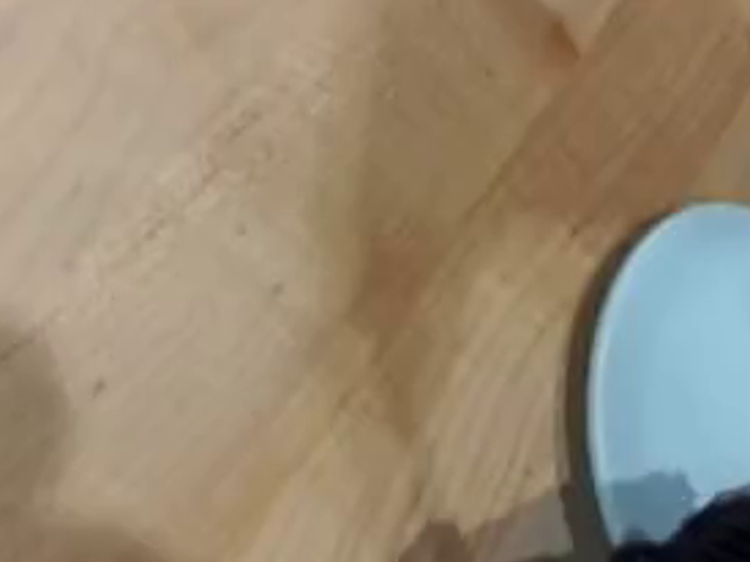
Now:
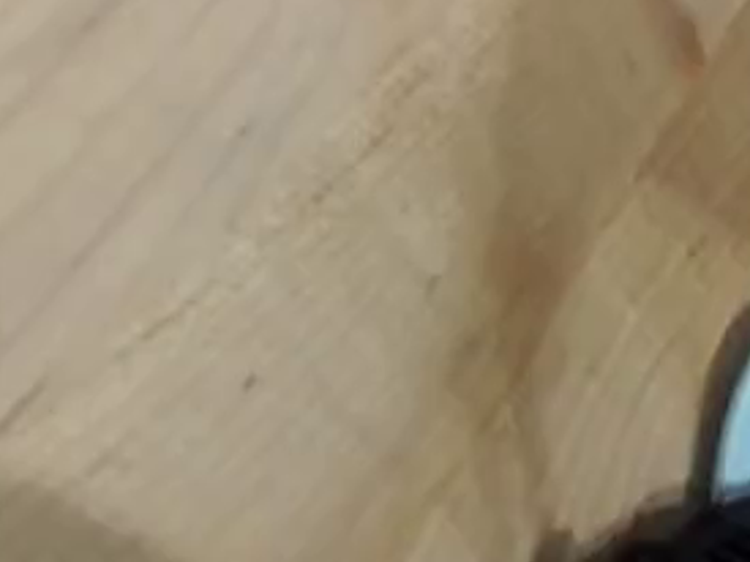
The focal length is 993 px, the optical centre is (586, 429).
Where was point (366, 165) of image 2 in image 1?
[199, 200]
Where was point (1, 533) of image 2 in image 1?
out of view
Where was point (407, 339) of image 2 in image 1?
[253, 339]
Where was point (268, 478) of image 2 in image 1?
[123, 460]
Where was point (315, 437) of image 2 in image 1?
[166, 425]
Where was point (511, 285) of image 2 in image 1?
[362, 282]
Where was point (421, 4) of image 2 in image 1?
[246, 58]
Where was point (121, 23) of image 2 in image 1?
out of view
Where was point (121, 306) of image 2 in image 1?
out of view
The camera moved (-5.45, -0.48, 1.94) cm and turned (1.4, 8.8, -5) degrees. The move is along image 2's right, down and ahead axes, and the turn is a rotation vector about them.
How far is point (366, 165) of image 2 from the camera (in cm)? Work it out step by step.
Match in image 1: (199, 200)
Lens distortion: small
Corrected for the turn = (199, 200) rotated by (-1.4, -8.8, 5) degrees = (37, 167)
Shift in x = 37 - 366 = -329 px
Pixels from centre = 37 - 586 = -549 px
Depth = (focal length × move right - pixels from centre × move ahead) / shift = (993 × (-5.45) - (-549) × 1.94) / (-329) = (-5411.85 - (-1065.06)) / (-329) = -4346.79 / (-329) = 13.2 cm
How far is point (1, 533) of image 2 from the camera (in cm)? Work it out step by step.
Match in image 1: out of view, so can't triangulate
Depth ≈ 9.3 cm
